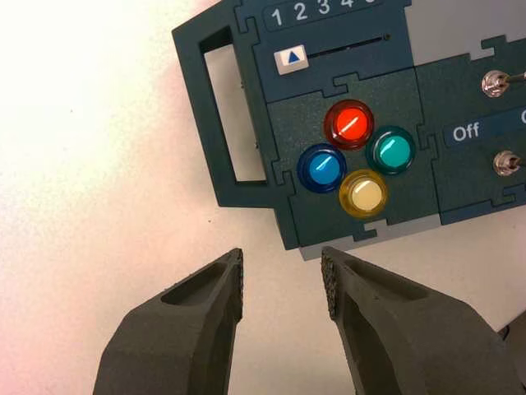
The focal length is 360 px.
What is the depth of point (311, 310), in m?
0.345
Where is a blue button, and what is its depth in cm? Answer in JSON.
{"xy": [325, 166], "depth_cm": 22.8}
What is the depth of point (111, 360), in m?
0.070
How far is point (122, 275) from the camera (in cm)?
33.3
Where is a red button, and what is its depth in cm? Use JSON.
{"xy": [348, 123], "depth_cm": 22.4}
